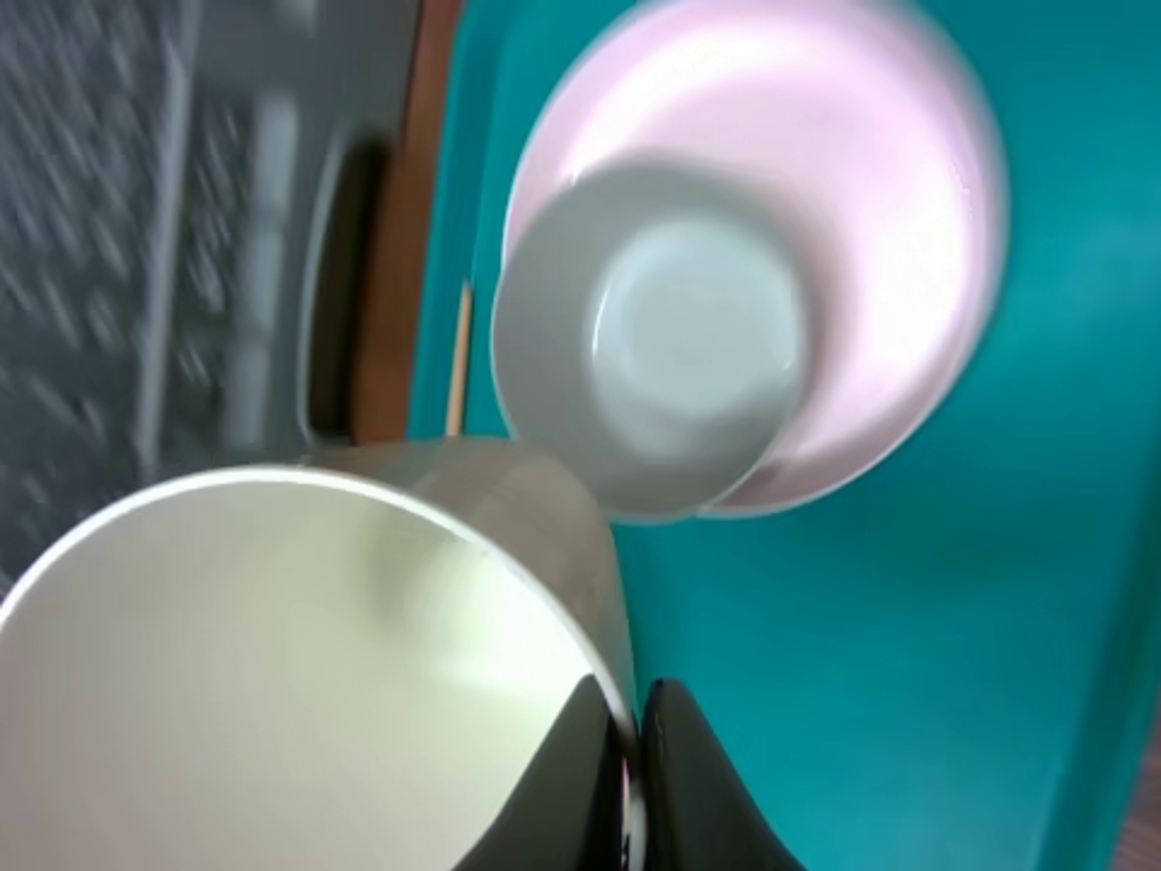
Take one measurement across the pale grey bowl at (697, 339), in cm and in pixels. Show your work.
Physical size ≈ 11.5 cm
Edge pixels: (528, 231), (775, 434)
Size in pixels = √((775 - 528)² + (434 - 231)²) = 320 px
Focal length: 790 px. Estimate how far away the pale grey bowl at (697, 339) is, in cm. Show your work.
Depth = focal length · physical size / size in pixels = 790 · 11.5 / 320 = 28.4 cm
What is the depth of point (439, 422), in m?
0.37
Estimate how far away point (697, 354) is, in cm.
30.0
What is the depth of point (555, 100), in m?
0.31
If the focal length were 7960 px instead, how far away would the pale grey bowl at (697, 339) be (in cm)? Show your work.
Depth = focal length · physical size / size in pixels = 7960 · 11.5 / 320 = 286.1 cm
